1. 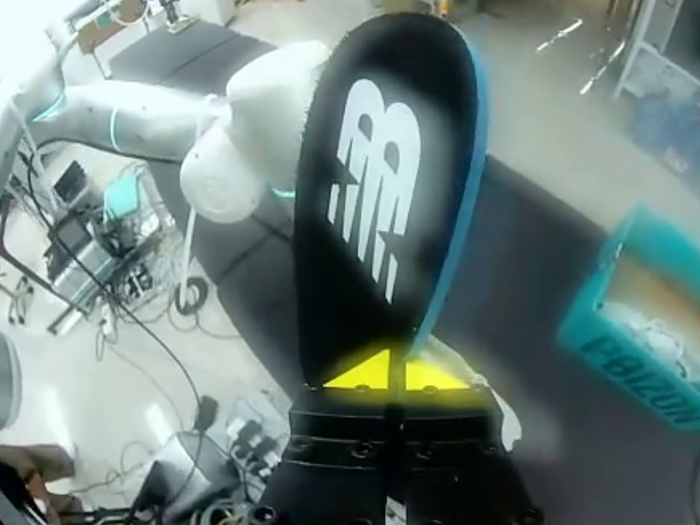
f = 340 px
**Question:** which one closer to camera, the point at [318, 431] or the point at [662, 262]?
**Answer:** The point at [318, 431]

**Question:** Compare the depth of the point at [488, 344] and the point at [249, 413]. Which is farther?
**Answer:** The point at [249, 413]

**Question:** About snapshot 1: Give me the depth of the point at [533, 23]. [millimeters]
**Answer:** Approx. 2568mm

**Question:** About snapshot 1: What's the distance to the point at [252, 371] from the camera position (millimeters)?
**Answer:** Approx. 1375mm

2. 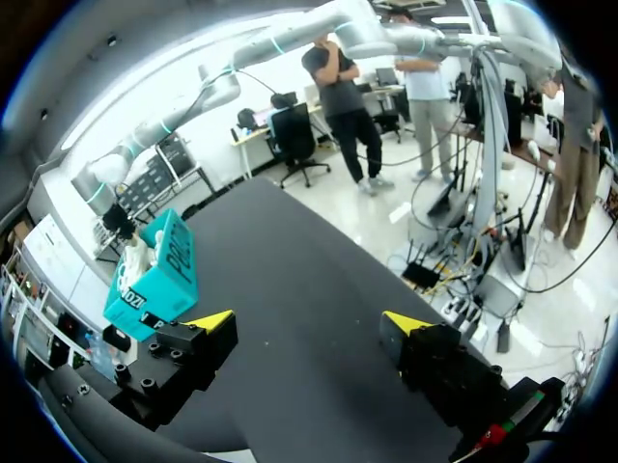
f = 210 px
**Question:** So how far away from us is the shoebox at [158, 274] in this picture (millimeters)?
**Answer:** Approx. 370mm

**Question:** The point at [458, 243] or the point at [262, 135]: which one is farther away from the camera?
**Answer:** The point at [262, 135]

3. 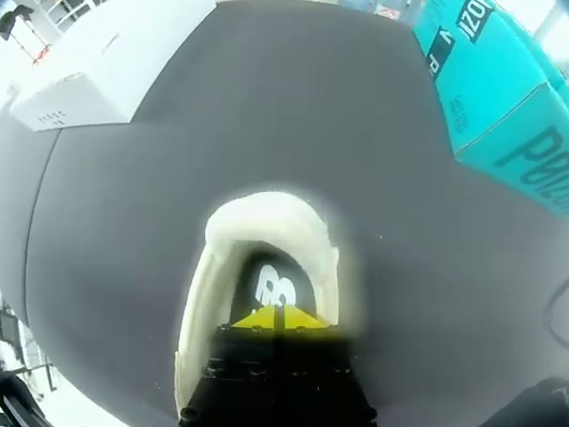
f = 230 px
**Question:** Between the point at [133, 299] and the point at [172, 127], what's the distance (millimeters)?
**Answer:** Approx. 183mm

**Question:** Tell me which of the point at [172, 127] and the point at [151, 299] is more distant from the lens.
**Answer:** The point at [172, 127]

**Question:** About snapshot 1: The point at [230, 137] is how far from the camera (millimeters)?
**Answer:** Approx. 270mm

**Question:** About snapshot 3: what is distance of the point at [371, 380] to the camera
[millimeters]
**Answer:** Approx. 157mm

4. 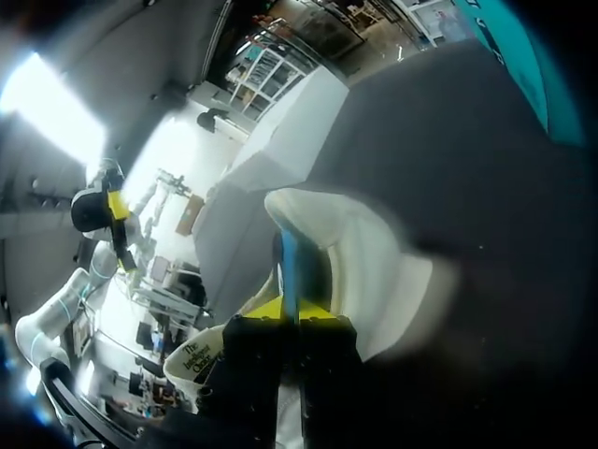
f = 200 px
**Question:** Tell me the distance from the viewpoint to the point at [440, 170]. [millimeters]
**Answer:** Approx. 144mm

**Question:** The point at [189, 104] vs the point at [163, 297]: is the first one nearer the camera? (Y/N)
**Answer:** N

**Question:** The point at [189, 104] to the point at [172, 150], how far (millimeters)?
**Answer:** Approx. 1294mm

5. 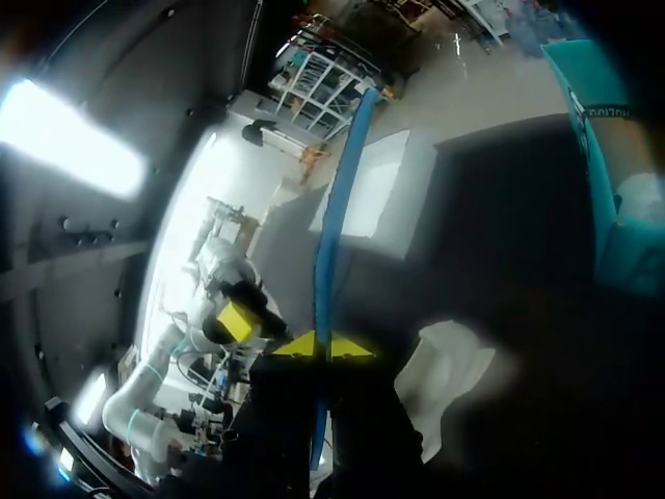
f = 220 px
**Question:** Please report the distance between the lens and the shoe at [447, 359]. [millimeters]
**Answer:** Approx. 203mm

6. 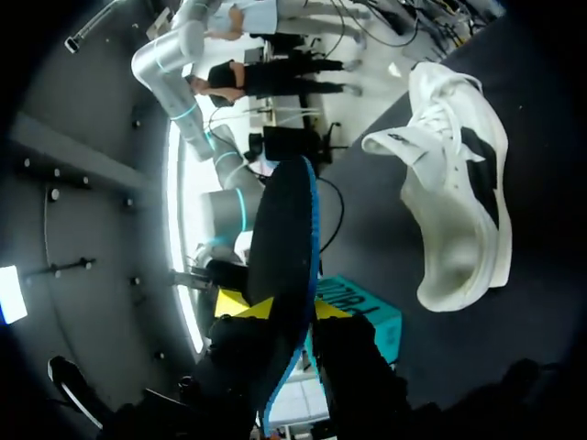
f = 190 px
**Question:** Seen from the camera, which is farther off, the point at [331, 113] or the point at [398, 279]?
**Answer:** The point at [331, 113]

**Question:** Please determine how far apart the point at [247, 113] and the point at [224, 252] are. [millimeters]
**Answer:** Approx. 3599mm

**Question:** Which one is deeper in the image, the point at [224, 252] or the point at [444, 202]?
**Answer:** The point at [224, 252]

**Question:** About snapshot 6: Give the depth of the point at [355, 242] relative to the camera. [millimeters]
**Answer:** Approx. 543mm

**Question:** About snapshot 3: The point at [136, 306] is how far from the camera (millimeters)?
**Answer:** Approx. 173mm

